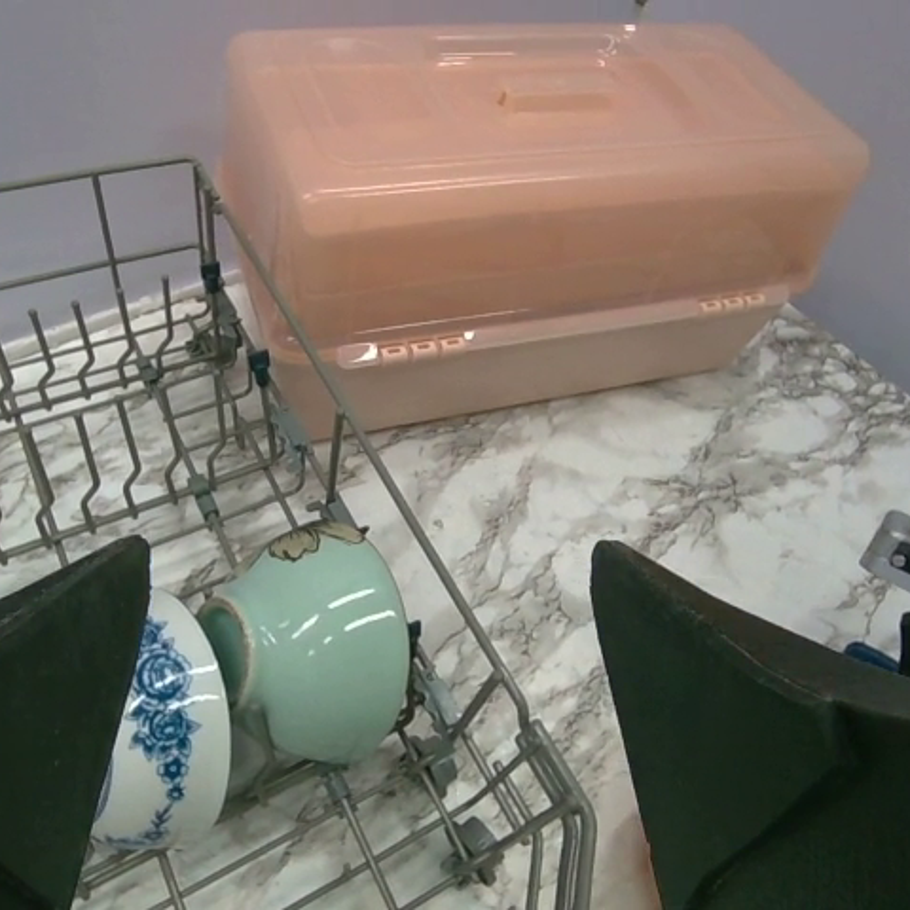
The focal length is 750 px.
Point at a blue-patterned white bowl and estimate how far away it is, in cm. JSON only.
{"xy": [179, 728], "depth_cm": 30.0}
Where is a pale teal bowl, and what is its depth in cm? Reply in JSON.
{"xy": [311, 647], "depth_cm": 32.4}
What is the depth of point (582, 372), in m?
0.577
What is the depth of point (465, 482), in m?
0.550
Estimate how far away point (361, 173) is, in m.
0.400
